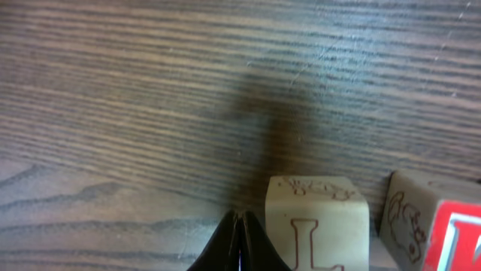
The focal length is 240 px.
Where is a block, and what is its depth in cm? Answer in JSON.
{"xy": [316, 205], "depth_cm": 7.9}
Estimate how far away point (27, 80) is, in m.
0.12
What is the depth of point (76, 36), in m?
0.12
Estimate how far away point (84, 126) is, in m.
0.12
